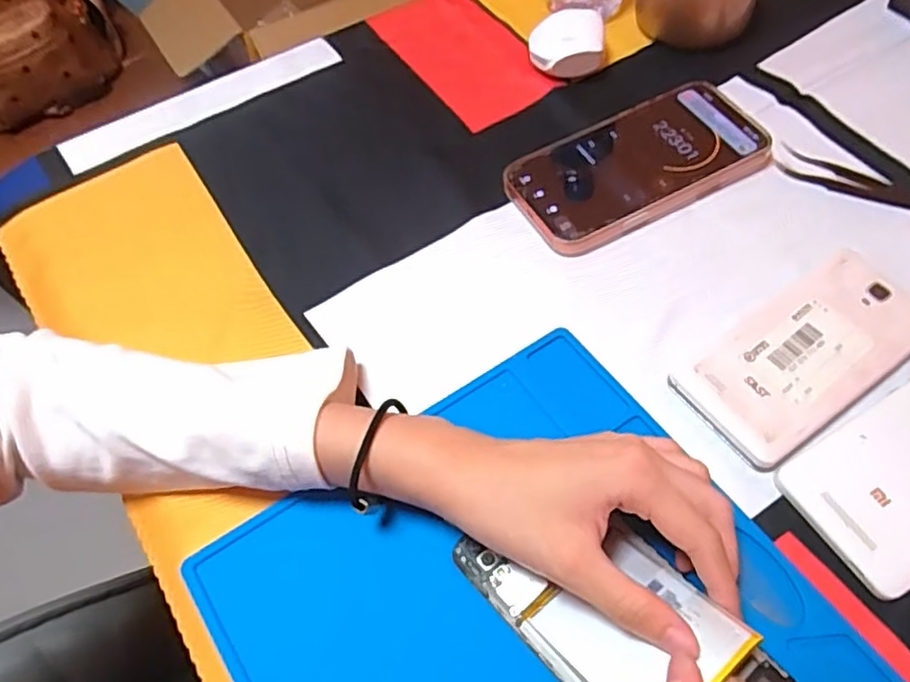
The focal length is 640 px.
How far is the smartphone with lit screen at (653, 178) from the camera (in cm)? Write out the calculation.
Edges: (531, 222), (752, 119)
Actual size ≈ 15.7 cm
Size in the image = √((752 - 531)² + (222 - 119)²) = 244 px
Depth = focal length · actual size / size in the image = 640 · 15.7 / 244 = 41.2 cm
